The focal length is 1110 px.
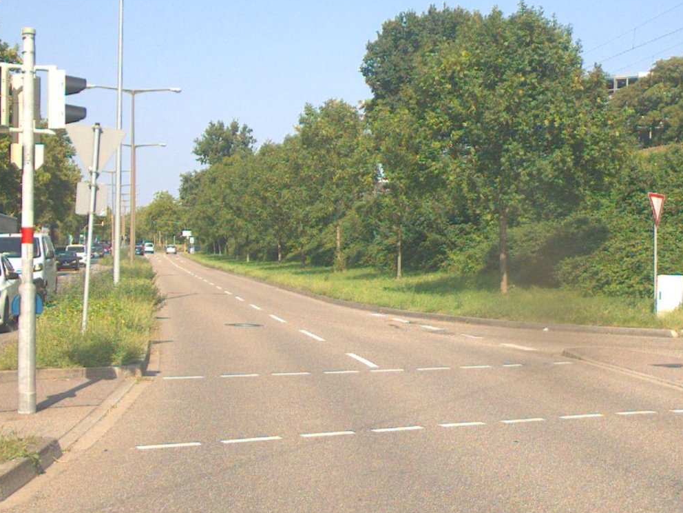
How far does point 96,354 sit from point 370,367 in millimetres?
3739

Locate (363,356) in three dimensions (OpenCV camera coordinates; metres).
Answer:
(0.33, 1.47, 17.21)

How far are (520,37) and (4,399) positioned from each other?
22556 mm

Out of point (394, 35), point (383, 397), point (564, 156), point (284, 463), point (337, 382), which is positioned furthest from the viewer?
point (394, 35)

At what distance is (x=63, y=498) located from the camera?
7275 millimetres

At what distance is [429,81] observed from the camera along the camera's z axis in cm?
3223

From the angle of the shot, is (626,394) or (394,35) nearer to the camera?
(626,394)

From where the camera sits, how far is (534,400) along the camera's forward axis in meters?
12.2

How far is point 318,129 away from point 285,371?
47060 mm

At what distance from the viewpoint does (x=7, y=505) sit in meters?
7.14

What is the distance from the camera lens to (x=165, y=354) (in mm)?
17149

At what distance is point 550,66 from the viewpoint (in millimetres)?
31284

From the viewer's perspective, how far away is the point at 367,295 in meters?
36.1

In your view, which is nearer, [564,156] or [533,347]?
[533,347]

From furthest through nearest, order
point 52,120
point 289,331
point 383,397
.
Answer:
point 289,331
point 383,397
point 52,120

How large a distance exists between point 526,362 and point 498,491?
29.9 ft

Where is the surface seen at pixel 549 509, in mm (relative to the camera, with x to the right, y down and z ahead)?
(1269, 1473, 6725)

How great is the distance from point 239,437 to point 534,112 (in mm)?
22700

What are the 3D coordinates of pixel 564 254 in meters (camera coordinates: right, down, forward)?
(7.26, -0.06, 35.80)

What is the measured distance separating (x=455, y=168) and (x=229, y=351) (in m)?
15.4

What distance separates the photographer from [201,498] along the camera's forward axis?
7.19m

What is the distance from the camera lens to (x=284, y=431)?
33.0ft

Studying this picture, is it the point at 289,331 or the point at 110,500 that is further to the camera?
the point at 289,331
